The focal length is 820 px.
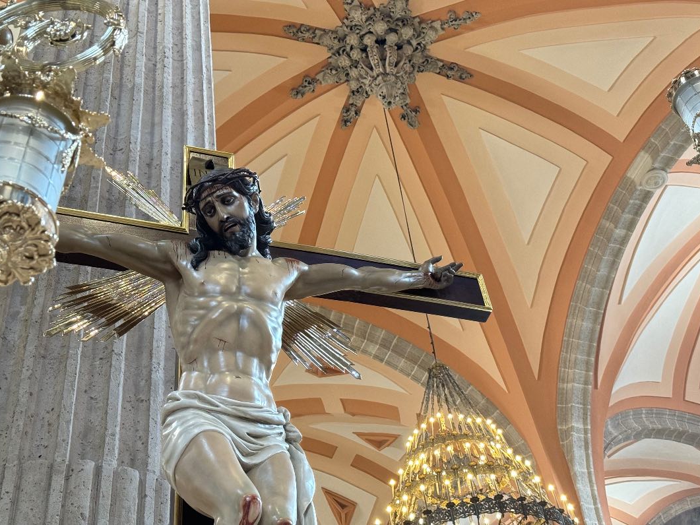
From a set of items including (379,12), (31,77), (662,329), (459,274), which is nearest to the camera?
(31,77)

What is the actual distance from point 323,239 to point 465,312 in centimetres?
693

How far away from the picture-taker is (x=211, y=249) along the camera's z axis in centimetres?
187

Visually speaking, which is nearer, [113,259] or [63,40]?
[63,40]

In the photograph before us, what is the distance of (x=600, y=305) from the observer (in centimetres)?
868

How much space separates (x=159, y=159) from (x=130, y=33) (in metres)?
0.69

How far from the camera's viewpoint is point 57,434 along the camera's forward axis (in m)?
1.83

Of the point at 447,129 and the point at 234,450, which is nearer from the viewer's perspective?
the point at 234,450

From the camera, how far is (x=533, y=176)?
8790 millimetres

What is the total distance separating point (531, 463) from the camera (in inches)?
325

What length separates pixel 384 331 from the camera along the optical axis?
30.0 feet

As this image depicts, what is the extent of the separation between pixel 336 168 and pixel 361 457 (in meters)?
4.59

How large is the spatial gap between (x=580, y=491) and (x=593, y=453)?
1.98ft

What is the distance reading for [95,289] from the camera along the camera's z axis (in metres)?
1.88

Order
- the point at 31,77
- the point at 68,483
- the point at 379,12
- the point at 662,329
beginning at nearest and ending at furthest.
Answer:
the point at 31,77 → the point at 68,483 → the point at 379,12 → the point at 662,329

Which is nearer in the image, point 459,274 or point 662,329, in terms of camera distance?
point 459,274

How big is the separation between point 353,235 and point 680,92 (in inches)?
186

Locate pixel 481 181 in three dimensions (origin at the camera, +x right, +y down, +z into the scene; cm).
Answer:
(142, -87, 883)

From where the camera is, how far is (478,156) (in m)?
8.77

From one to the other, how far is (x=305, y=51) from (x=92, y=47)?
6.95m

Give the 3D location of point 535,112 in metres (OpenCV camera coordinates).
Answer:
(1.91, -1.55, 8.43)

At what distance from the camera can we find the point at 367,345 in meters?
9.16

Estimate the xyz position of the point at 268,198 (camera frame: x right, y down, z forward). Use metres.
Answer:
(-0.88, -0.69, 8.86)
